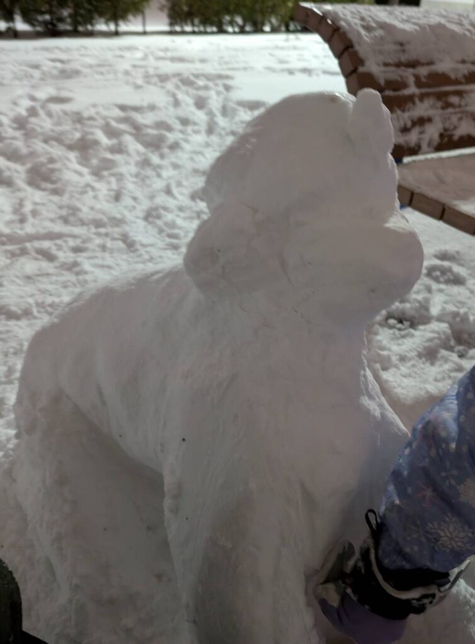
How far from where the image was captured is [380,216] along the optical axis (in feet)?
2.14

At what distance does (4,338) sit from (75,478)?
36.0 inches

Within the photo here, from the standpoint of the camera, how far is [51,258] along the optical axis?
2129 millimetres

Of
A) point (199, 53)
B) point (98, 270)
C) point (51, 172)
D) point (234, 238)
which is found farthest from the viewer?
point (199, 53)

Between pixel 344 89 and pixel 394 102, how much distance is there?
220cm

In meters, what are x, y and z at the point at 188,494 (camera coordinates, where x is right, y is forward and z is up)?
(-0.06, 0.74, -0.22)

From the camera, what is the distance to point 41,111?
3152mm

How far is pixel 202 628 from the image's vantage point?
0.73 m

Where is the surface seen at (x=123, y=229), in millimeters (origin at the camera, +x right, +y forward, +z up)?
(-451, 2338, 369)

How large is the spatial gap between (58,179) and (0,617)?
88.0 inches

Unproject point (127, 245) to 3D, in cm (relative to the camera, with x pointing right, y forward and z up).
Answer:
(-42, 225, 29)

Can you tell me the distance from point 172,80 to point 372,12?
202 centimetres

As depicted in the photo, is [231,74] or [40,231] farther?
[231,74]

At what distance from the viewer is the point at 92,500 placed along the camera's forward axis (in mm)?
953

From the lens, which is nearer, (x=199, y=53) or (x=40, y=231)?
(x=40, y=231)

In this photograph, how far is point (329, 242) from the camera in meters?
0.63

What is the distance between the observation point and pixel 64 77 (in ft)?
12.8

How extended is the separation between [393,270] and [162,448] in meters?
0.39

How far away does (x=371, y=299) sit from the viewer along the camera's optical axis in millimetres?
654

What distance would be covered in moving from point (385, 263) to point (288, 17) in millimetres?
7209

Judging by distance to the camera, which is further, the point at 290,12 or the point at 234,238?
the point at 290,12

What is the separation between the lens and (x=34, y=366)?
103 cm

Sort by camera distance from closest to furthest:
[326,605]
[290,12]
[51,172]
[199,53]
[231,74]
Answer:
[326,605] < [51,172] < [231,74] < [199,53] < [290,12]
